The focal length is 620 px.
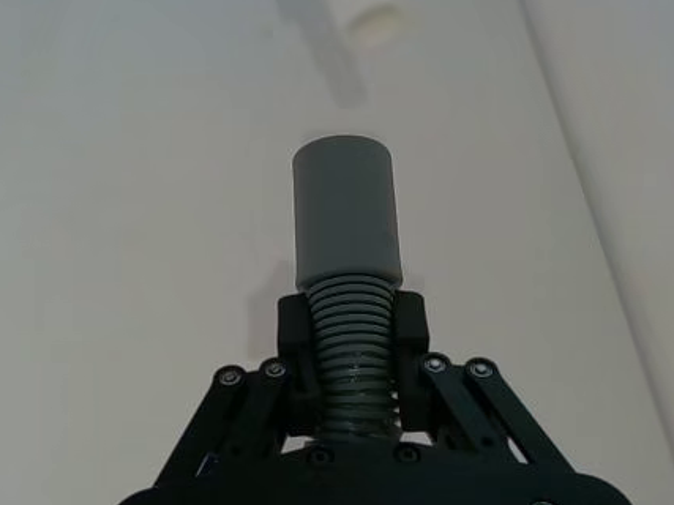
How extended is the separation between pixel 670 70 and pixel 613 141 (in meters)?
0.05

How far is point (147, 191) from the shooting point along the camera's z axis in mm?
283

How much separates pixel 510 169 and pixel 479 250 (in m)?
0.06

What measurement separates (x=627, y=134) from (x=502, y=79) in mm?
83

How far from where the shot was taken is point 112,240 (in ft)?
0.89

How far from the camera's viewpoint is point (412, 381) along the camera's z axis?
0.499 feet

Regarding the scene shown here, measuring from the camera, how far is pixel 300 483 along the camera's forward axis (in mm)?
115

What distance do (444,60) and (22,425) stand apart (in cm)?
30.3

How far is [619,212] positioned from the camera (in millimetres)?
381

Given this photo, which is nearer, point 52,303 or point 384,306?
point 384,306

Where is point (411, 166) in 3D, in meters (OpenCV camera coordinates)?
(0.042, -0.049, 0.351)

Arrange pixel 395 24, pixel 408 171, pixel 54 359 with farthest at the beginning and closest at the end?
pixel 408 171
pixel 54 359
pixel 395 24

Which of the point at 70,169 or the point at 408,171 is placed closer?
the point at 70,169

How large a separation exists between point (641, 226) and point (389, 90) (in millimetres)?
170

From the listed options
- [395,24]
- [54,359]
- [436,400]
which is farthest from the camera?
[54,359]

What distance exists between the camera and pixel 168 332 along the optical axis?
0.27 metres

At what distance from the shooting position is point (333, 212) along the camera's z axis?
0.547 feet

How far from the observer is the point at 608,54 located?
15.08 inches

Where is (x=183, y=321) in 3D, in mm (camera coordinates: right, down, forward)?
(-66, 30, 269)

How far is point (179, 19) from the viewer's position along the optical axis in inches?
12.48

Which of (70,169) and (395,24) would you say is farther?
(70,169)

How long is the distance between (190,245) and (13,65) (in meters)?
0.12

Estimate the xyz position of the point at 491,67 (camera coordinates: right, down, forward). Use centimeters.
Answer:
(9.9, -11.9, 39.5)
